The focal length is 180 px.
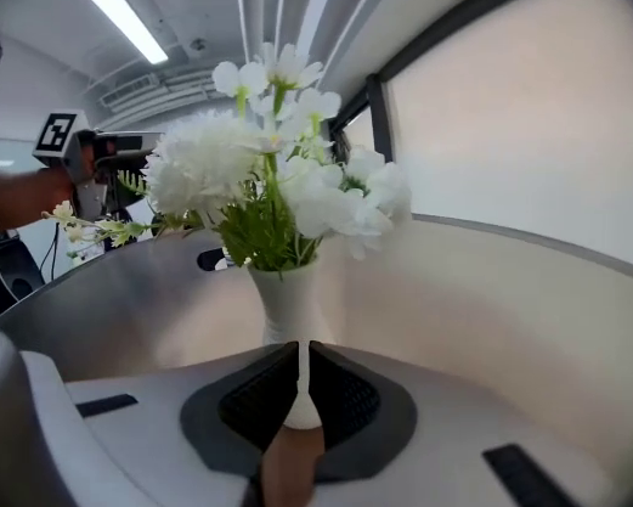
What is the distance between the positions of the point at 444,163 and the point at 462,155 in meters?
0.109

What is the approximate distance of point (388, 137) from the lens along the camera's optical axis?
1.042 metres

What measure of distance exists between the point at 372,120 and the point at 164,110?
114.54 inches

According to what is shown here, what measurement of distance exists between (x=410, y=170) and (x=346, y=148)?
972mm

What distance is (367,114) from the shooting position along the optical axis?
3.976ft

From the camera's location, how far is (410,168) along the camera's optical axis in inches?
38.24

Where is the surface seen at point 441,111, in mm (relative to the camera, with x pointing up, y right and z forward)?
(658, 597, 645)

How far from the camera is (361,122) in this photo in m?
1.318

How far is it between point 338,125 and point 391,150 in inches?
31.46

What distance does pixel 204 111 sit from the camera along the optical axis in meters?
2.101

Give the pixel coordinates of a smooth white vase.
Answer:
(286, 297)

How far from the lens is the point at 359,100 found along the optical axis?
1.133 meters

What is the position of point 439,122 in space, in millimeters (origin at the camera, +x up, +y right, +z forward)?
(620, 596, 683)

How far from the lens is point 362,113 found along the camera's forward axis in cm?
125.1

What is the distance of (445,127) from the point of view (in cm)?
66.2
